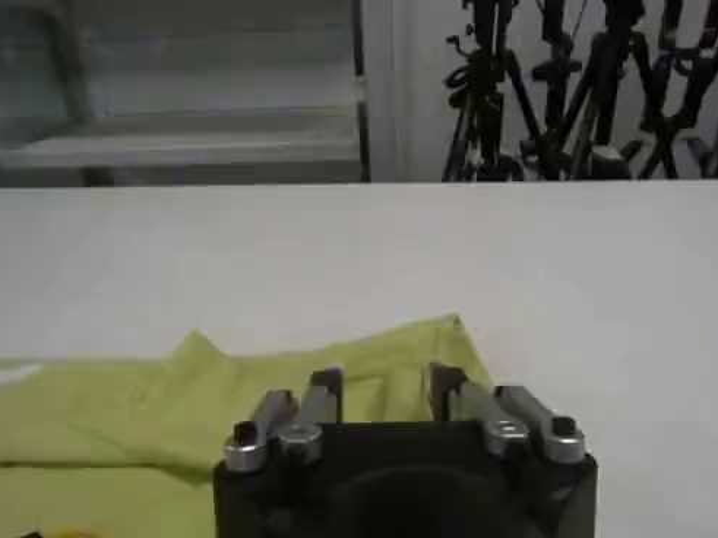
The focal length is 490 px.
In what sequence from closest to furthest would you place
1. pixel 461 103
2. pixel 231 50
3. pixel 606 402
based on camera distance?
pixel 606 402 → pixel 461 103 → pixel 231 50

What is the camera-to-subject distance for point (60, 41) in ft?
4.547

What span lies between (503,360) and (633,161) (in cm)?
124.6

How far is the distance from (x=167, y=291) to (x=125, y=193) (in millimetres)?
292

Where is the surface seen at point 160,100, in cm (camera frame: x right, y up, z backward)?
(-57.5, 48.8, -142.7)

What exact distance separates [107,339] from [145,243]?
0.539 ft

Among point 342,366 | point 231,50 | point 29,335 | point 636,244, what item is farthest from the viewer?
point 231,50

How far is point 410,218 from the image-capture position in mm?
482

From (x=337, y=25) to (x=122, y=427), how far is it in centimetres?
122.5

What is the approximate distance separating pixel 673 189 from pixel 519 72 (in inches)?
25.46

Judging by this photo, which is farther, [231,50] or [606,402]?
[231,50]

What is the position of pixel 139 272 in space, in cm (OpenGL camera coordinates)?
(-19.0, -0.3, -42.6)

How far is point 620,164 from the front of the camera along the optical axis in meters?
1.109

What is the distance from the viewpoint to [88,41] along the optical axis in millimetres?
1389

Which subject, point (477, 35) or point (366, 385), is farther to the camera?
point (477, 35)

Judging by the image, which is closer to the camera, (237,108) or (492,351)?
(492,351)

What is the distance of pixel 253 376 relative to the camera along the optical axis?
0.288 m

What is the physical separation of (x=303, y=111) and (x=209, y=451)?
3.913 ft

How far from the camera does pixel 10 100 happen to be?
125.8 cm

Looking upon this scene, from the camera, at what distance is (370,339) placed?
0.974ft

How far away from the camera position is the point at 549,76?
98.8 centimetres

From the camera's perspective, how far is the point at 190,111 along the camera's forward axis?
4.613 feet

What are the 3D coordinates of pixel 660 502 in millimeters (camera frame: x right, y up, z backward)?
(127, -98, -196)
